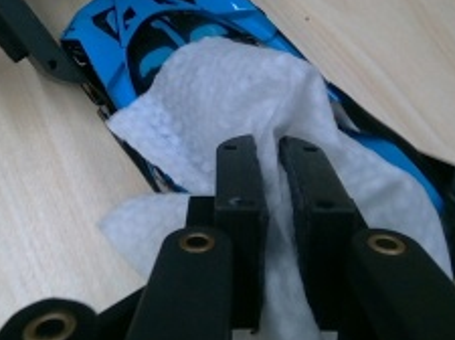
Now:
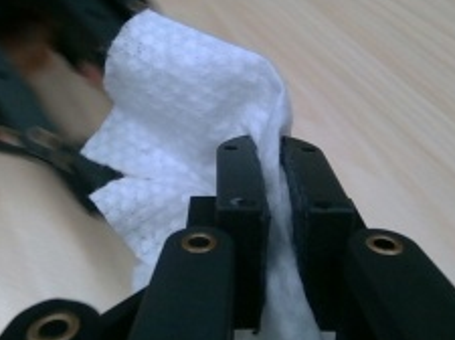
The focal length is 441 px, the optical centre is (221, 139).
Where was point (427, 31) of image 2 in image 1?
out of view
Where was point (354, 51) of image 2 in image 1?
out of view
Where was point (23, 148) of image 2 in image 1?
moved
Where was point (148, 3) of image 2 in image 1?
moved
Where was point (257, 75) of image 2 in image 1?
moved
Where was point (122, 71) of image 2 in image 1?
moved
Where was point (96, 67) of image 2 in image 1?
moved
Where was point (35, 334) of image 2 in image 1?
on the gripper
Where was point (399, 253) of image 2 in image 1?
on the gripper
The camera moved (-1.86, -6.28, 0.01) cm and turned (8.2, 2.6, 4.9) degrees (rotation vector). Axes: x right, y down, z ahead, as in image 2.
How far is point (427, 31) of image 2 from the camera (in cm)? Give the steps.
Same point in image 1: out of view, so can't triangulate
Depth ~ 27.1 cm
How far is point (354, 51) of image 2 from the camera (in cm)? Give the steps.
Same point in image 1: out of view, so can't triangulate
Depth ~ 25.9 cm
